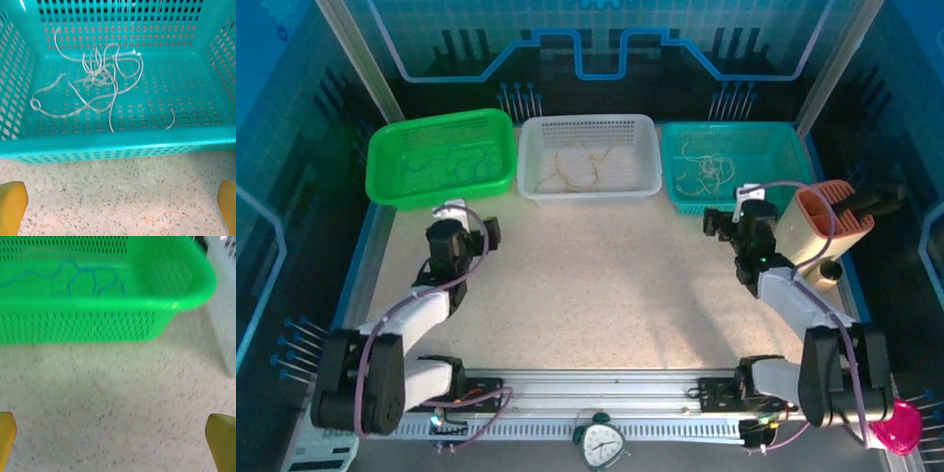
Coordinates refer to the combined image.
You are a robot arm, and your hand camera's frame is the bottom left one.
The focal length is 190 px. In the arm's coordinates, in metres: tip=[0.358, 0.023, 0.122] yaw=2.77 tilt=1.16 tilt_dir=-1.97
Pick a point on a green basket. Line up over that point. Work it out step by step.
Green basket: pixel (181, 290)
Where the gripper would land: (102, 463)
Gap right in the picture ≈ 0.091 m
Gap up in the picture ≈ 0.182 m
Picture right, in the arm's axes = (cos(yaw), sin(yaw)) = (cos(2.77), sin(2.77)) = (-0.932, 0.363)
Picture up, in the arm's axes = (-sin(yaw), cos(yaw)) = (-0.363, -0.932)
Move = gap right × picture right + gap up × picture up = 0.091 × (-0.932, 0.363) + 0.182 × (-0.363, -0.932) = (-0.151, -0.137) m
Target = tip + move = (0.358, 0.023) + (-0.151, -0.137) = (0.207, -0.114) m
Length of the move = √((-0.151)² + (-0.137)²) = 0.204 m
Already lined up (within 0.02 m)? 0.204 ≥ 0.02, so no
